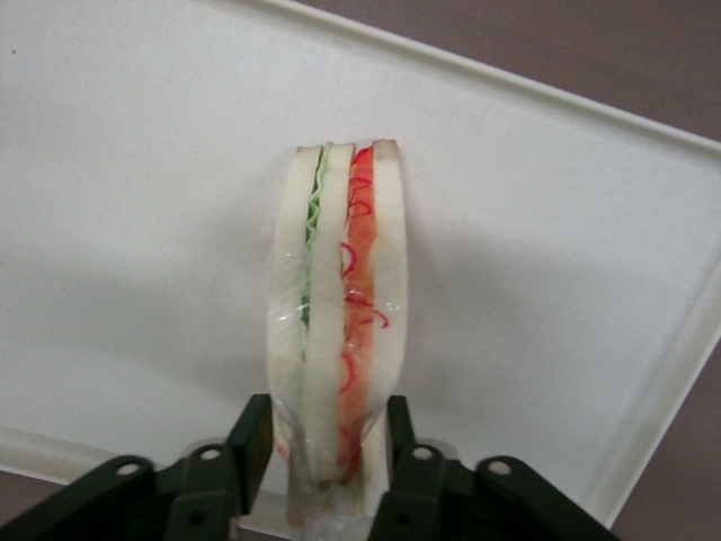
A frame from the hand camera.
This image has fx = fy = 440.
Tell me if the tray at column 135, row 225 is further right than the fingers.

Nope

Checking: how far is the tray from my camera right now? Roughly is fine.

Close to 8 inches.

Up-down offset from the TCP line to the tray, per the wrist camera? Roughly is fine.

The tray is 3 inches up.

